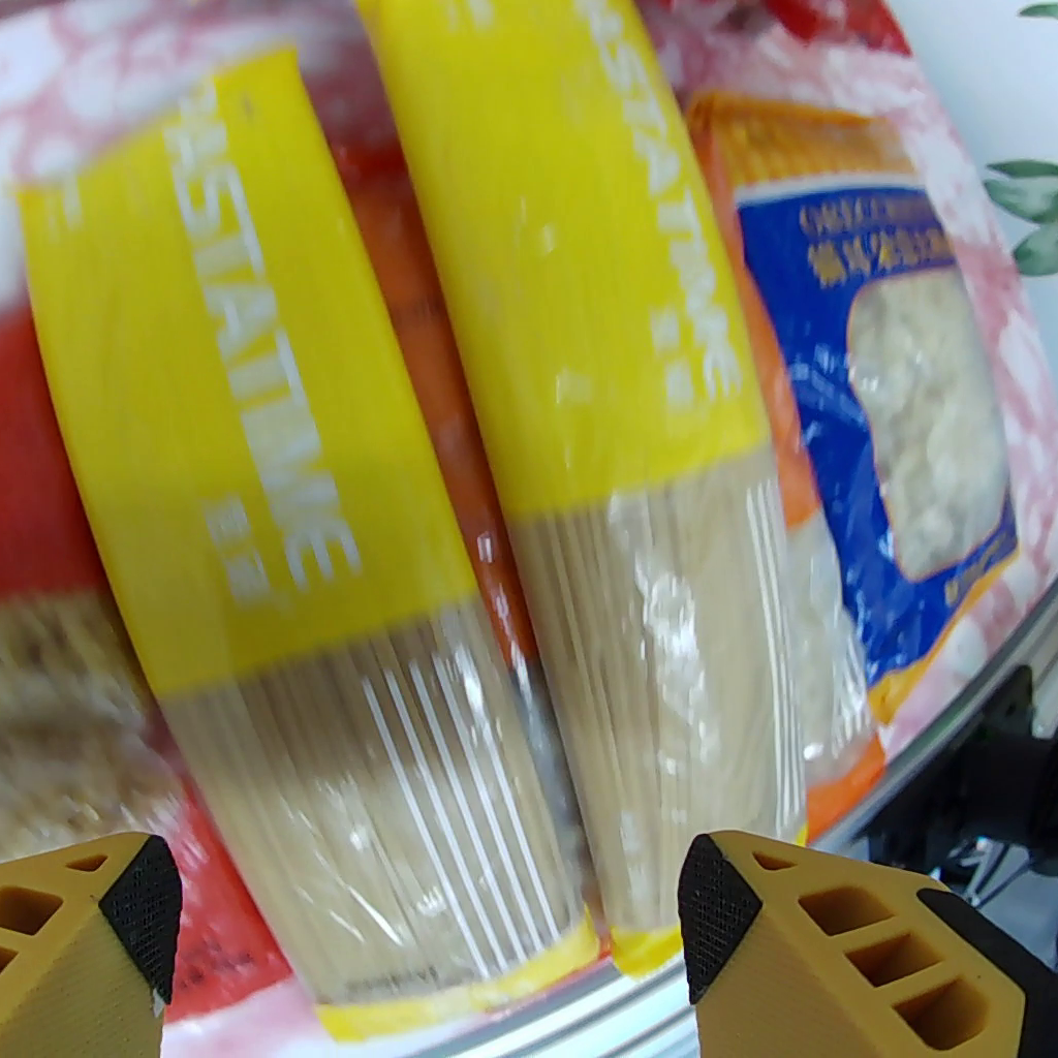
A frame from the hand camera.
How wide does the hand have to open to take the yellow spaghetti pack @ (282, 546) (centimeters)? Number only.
8.0
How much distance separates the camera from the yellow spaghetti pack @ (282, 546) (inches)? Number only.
5.9
